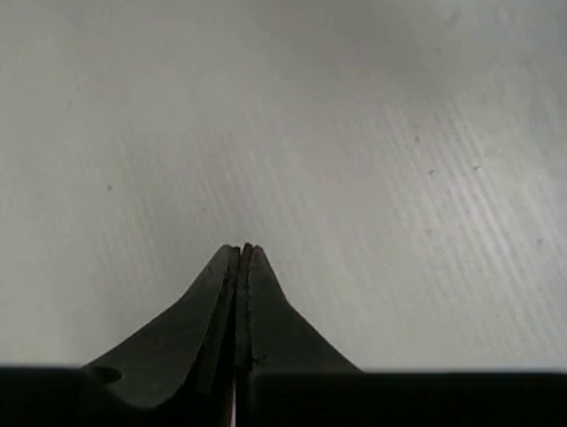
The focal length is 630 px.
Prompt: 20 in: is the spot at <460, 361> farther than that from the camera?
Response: No

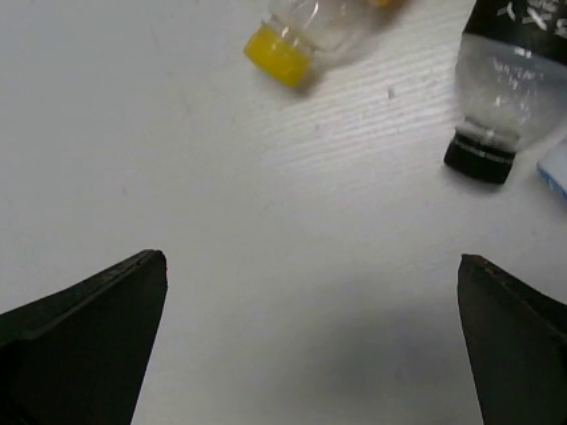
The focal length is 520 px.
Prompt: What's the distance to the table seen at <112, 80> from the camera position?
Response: 12.7 in from the camera.

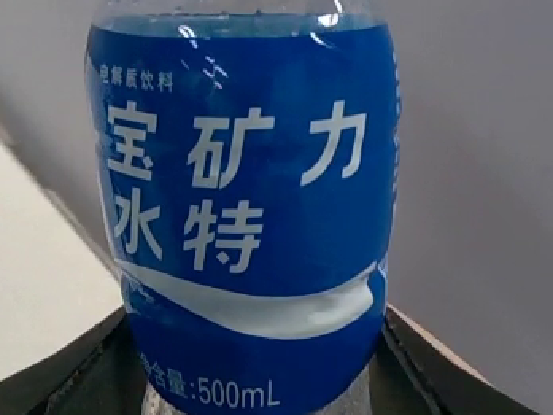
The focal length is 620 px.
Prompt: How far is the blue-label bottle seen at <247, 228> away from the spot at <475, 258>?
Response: I get 15.9 in.

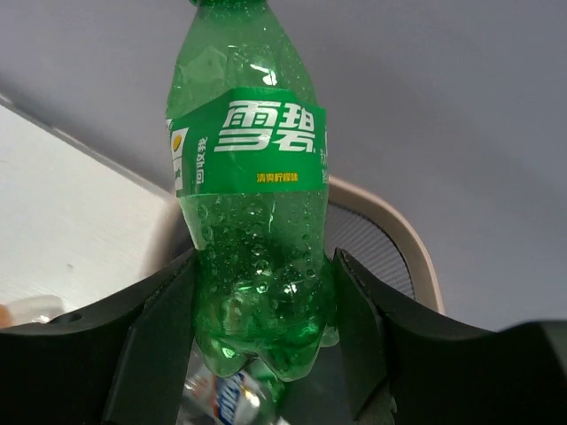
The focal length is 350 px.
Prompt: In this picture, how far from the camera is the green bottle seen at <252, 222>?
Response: Roughly 4.8 in from the viewpoint.

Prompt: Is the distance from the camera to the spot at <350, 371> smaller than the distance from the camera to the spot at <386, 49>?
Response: Yes

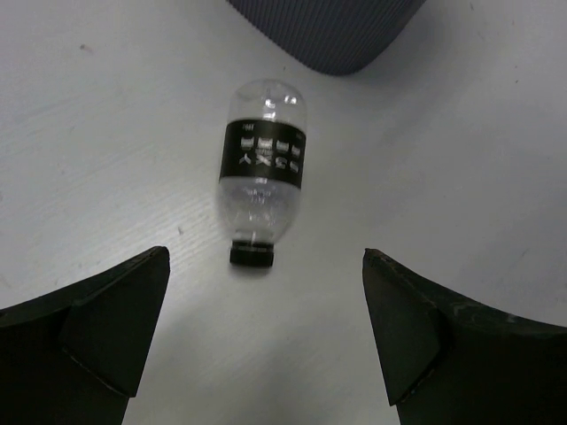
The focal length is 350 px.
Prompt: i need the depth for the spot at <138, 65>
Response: 11.7 in.

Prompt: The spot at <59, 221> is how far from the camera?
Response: Looks like 9.7 in.

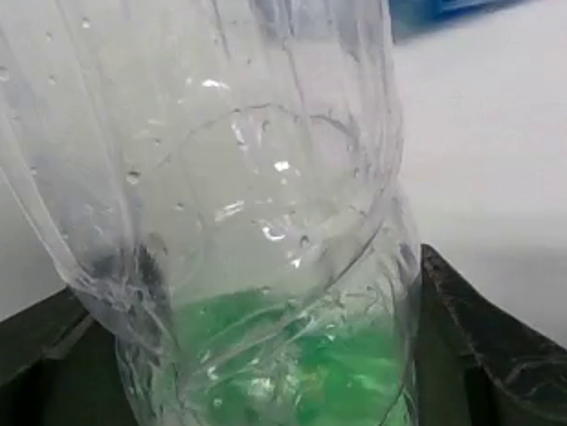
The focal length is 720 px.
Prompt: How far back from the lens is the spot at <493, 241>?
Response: I'd estimate 14.5 in.

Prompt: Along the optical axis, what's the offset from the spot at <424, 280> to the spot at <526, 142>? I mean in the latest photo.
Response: Close to 9.3 in.

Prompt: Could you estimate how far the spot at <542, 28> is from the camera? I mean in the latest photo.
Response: About 13.5 in.

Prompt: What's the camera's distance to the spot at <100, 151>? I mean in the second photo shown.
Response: Somewhere near 12.9 in.

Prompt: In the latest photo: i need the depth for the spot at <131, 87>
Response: 10.9 in or so.

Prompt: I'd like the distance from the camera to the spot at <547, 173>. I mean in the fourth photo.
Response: 14.7 in.

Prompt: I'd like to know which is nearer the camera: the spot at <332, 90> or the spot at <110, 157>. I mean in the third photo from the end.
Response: The spot at <332, 90> is closest.

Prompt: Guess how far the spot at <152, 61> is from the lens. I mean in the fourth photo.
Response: The spot at <152, 61> sits about 16.9 in away.

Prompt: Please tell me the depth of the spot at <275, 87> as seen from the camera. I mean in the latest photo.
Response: I'd say 11.7 in.

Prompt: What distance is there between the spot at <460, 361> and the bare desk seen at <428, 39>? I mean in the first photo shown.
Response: Roughly 5.0 in.

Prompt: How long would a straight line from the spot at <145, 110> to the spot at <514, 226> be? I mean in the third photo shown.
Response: My estimate is 15.9 in.

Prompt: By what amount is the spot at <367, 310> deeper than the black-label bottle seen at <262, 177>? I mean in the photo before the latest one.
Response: It's 1.9 in deeper.

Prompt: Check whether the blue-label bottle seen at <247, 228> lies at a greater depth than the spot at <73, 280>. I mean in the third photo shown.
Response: No

